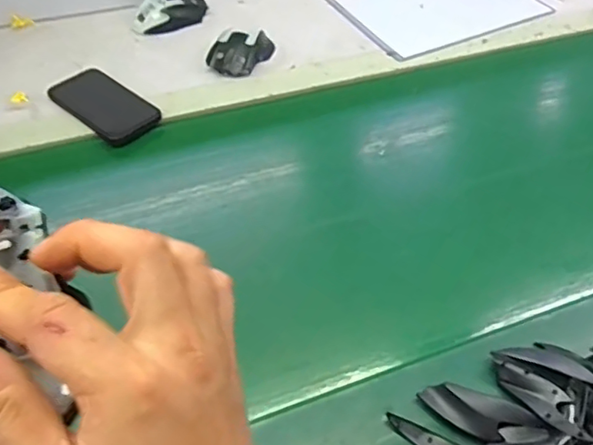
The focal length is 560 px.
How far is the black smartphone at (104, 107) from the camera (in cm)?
71.4
